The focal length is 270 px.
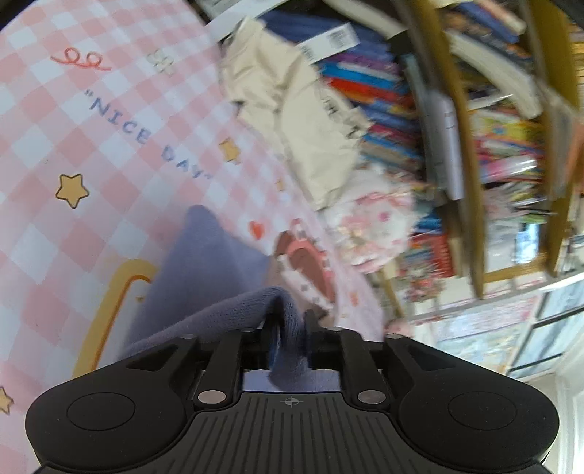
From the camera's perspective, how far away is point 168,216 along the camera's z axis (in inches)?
8.43

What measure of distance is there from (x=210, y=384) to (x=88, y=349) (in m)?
0.128

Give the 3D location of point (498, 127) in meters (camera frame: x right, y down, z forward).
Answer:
(0.441, -0.268, 0.417)

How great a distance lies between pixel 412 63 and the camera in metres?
0.365

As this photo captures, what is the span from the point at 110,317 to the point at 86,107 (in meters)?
0.166

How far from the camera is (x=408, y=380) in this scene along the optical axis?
0.065 m

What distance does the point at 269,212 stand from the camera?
360 millimetres

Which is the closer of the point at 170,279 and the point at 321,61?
the point at 170,279

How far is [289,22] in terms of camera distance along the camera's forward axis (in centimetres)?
35.5

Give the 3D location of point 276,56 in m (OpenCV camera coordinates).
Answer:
(-0.025, -0.289, 0.329)

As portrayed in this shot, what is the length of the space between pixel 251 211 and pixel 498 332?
78.02 inches

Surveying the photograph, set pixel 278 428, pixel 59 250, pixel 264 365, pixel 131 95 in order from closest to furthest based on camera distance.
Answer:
1. pixel 278 428
2. pixel 264 365
3. pixel 59 250
4. pixel 131 95

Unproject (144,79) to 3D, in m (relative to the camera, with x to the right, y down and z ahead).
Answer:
(-0.150, -0.174, 0.205)

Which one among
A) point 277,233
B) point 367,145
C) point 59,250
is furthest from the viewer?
point 367,145

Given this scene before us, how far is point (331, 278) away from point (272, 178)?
0.215m

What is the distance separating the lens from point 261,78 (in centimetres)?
33.7

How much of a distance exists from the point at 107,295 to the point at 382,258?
1.723 feet

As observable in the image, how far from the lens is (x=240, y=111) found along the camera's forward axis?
0.341 meters

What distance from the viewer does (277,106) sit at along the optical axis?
1.233ft

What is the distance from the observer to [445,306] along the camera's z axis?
0.806 meters

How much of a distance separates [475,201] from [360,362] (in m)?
0.595

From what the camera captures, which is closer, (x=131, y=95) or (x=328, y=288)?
(x=131, y=95)

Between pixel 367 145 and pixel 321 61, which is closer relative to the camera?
pixel 321 61
